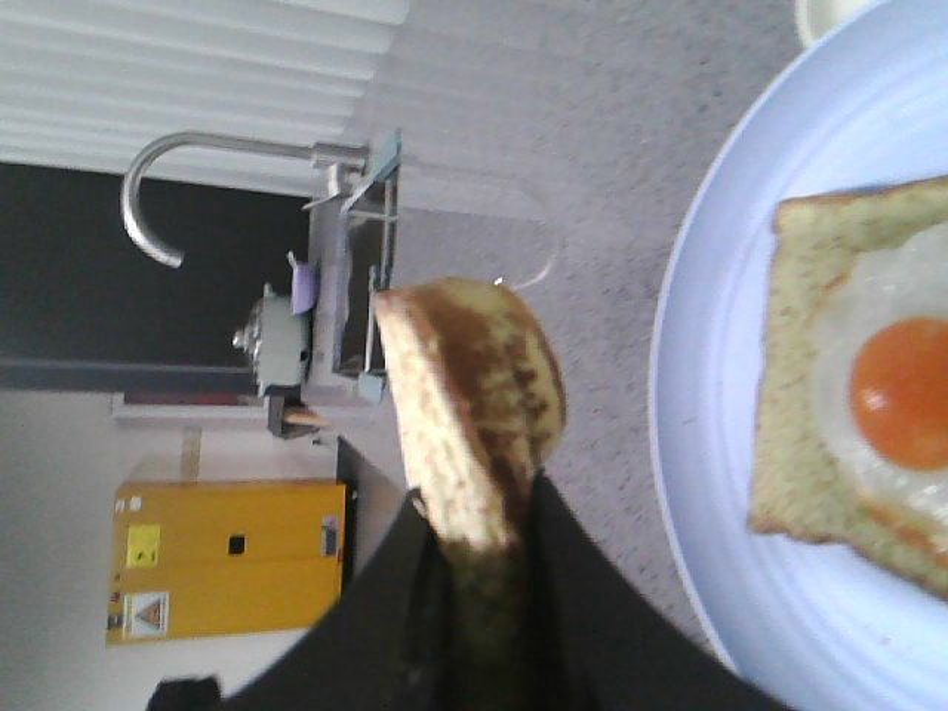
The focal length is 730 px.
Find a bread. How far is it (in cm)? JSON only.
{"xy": [479, 396], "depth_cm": 10.1}
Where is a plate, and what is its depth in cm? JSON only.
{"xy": [810, 622], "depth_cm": 25.0}
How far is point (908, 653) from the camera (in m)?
0.221
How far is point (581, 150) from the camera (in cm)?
45.3
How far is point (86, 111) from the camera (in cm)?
133.0
